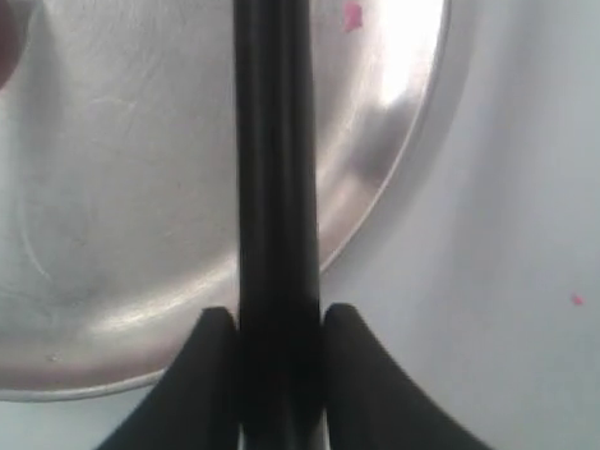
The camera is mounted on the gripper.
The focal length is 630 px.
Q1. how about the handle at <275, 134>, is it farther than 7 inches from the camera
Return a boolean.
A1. False

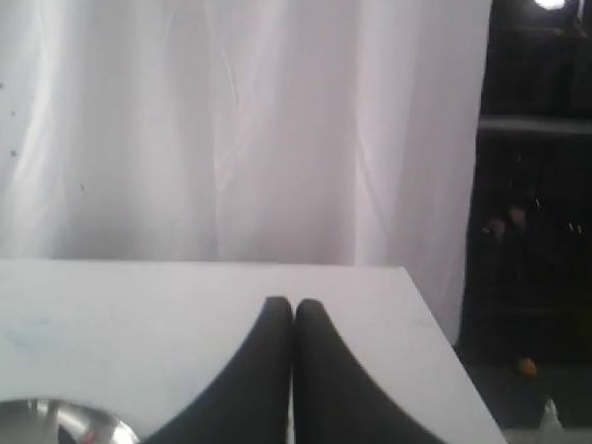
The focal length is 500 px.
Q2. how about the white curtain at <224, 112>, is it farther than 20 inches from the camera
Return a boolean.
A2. True

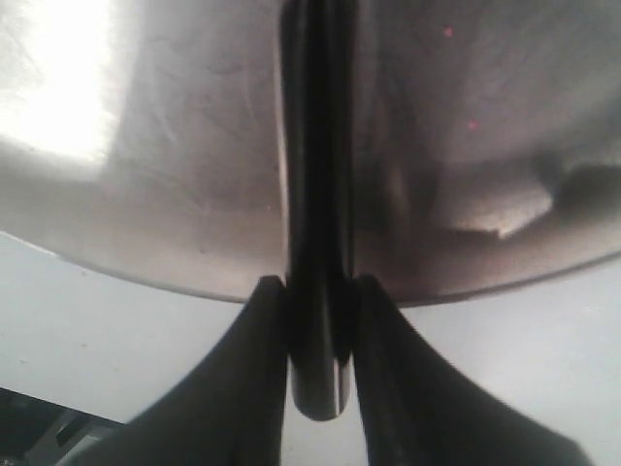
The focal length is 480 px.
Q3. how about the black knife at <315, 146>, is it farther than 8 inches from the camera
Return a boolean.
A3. False

